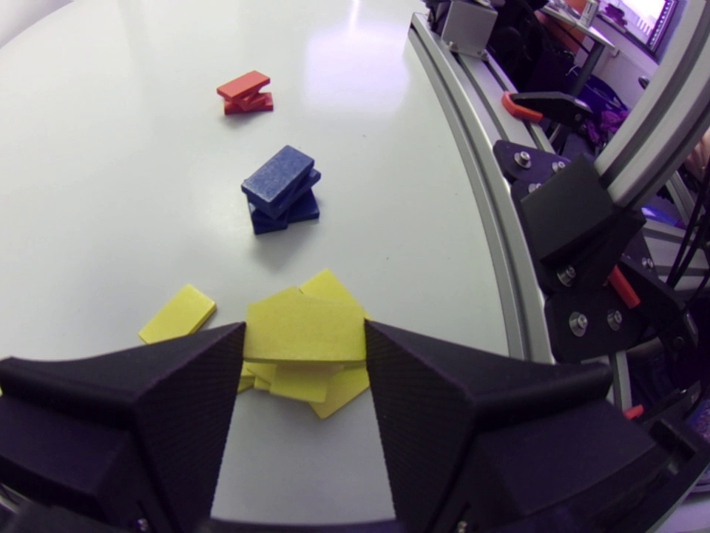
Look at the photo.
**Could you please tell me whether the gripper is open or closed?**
Closed around a block

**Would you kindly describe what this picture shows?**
A robot's dark gripper holds a yellow block above other yellow blocks on a pale table, with small stacks of blue and red blocks farther back and a metal frame at the right.

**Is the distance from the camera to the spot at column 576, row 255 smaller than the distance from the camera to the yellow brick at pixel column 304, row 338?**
No.

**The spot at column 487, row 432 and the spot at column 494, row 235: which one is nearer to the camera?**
The spot at column 487, row 432.

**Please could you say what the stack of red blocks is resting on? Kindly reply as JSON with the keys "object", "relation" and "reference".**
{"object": "stack of red blocks", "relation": "on", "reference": "pale table"}

